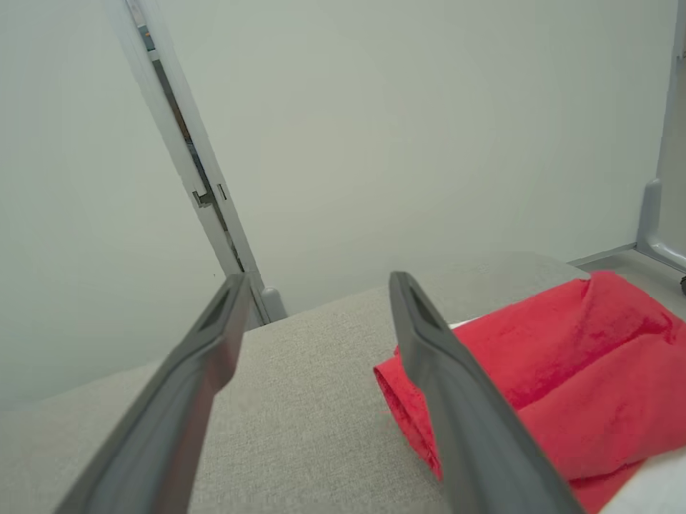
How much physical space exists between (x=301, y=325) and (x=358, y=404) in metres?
0.16

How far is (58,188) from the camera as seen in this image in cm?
63.3

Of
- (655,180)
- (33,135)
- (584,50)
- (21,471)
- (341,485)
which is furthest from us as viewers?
(655,180)

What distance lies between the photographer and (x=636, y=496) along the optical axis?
19.8cm

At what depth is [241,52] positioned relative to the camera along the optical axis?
0.62m

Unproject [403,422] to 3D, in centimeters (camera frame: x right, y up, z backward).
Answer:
(4.2, -11.6, -25.2)

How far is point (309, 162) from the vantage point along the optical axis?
0.72 m

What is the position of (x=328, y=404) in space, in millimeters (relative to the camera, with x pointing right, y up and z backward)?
(-14, -138, -331)

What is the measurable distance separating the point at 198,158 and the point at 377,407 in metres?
0.60

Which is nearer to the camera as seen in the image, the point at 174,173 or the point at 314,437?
the point at 314,437

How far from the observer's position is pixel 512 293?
42.9cm

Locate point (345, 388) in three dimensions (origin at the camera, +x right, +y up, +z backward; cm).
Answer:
(0.2, -12.8, -34.3)

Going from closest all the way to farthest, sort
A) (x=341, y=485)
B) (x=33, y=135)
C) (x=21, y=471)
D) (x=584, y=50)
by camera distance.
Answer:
1. (x=341, y=485)
2. (x=21, y=471)
3. (x=33, y=135)
4. (x=584, y=50)

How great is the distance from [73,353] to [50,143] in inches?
18.96

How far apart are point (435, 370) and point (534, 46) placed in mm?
860

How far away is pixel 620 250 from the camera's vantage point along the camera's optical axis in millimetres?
972

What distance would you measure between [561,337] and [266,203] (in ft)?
2.00

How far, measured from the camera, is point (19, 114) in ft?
1.86

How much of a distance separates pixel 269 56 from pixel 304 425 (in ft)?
2.03

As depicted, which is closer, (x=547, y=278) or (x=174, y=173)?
(x=547, y=278)

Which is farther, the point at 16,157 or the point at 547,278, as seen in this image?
the point at 16,157

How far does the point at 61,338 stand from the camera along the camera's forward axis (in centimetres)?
74.1

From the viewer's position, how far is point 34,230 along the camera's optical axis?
0.65 m
